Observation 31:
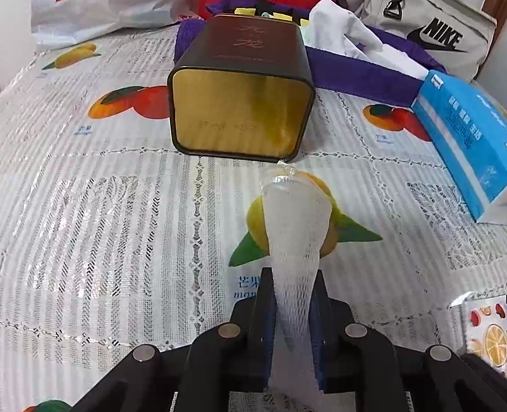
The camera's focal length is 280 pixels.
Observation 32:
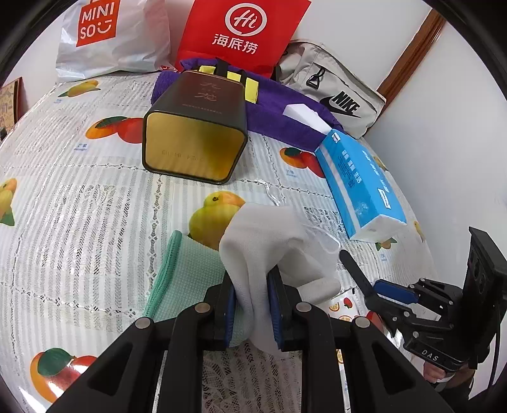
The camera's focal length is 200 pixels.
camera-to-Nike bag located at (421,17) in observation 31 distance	32.6 cm
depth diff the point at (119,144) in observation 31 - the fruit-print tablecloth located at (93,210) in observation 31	3.4 cm
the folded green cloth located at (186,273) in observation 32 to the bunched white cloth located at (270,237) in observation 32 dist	6.0 cm
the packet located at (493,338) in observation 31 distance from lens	10.6 cm
